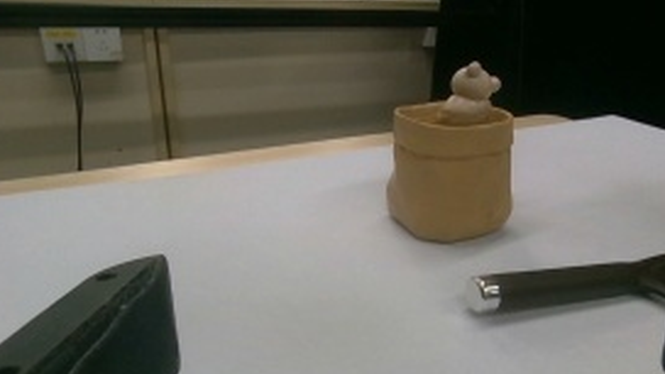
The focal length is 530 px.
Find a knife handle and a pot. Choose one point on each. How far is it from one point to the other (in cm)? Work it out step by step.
Knife handle: pixel (570, 284), depth ≈ 28.1 cm
Pot: pixel (451, 169), depth ≈ 32.0 cm
Gap in the image plane ≈ 8.8 cm
Depth gap = 32.0 - 28.1 = 3.9 cm
Straight-line distance = √(gap in the image plane² + depth gap²) = √(8.8² + 3.9²) = 9.6 cm
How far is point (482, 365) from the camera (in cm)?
24.0
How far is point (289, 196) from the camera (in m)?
0.40
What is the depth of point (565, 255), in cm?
34.1
